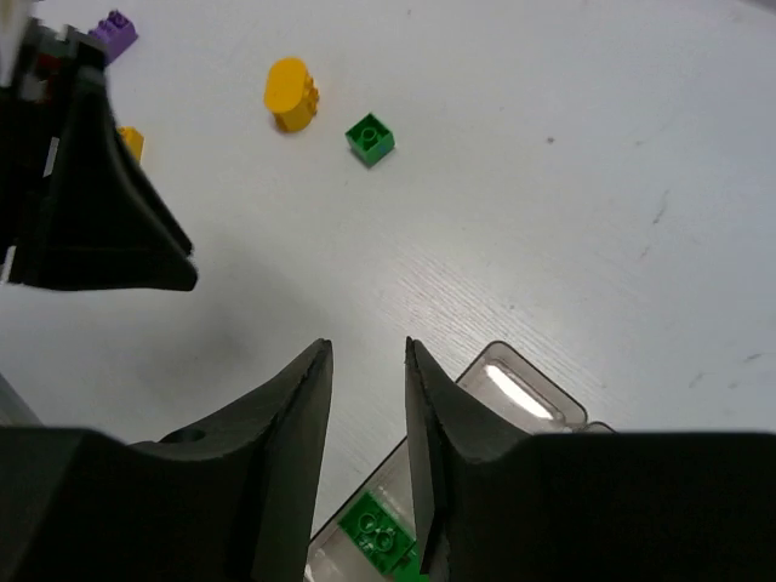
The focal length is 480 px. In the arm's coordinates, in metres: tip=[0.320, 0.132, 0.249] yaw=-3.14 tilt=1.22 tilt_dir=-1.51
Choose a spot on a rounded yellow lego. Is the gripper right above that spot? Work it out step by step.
Rounded yellow lego: at (292, 91)
Where the gripper would land: (427, 415)
Error right in the image ≈ -0.117 m
Error up in the image ≈ 0.291 m
Image right, in the arm's axes = (cos(yaw), sin(yaw)) = (cos(-3.14), sin(-3.14)) = (-1.000, -0.002)
Image up, in the arm's axes = (-sin(yaw), cos(yaw)) = (0.002, -1.000)
Move = error right × image right + error up × image up = -0.117 × (-1.000, -0.002) + 0.291 × (0.002, -1.000) = (0.118, -0.291) m
Target = tip + move = (0.320, 0.132) + (0.118, -0.291) = (0.438, -0.159) m
Length of the move = √(0.118² + (-0.291)²) = 0.314 m
Lined up (within 0.02 m)? 0.314 ≥ 0.02, so no
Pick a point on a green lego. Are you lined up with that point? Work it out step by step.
Green lego: at (370, 138)
Where the gripper would land: (427, 415)
Error right in the image ≈ -0.044 m
Error up in the image ≈ 0.238 m
Image right, in the arm's axes = (cos(yaw), sin(yaw)) = (cos(-3.14), sin(-3.14)) = (-1.000, -0.002)
Image up, in the arm's axes = (-sin(yaw), cos(yaw)) = (0.002, -1.000)
Move = error right × image right + error up × image up = -0.044 × (-1.000, -0.002) + 0.238 × (0.002, -1.000) = (0.044, -0.238) m
Target = tip + move = (0.320, 0.132) + (0.044, -0.238) = (0.364, -0.106) m
Length of the move = √(0.044² + (-0.238)²) = 0.242 m
Lined up (within 0.02 m)? 0.242 ≥ 0.02, so no
